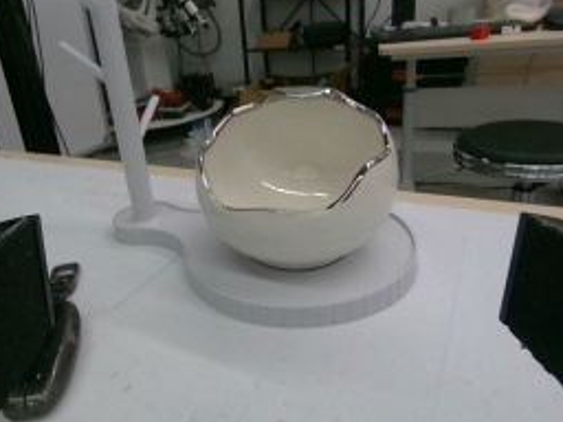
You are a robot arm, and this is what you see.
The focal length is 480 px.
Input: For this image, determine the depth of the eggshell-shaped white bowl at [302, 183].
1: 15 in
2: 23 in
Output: 1
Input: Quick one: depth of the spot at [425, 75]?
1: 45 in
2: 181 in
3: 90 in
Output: 3
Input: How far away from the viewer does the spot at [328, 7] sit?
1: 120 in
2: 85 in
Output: 1
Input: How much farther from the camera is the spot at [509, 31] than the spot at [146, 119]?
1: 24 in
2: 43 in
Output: 2
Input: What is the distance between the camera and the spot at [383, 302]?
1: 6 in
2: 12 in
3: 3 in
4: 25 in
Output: 2
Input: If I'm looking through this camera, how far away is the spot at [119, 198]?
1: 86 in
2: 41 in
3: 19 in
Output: 3
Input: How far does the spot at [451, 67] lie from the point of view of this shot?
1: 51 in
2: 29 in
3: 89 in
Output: 3
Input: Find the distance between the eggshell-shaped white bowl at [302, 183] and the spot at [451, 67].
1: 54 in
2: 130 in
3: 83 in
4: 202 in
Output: 3
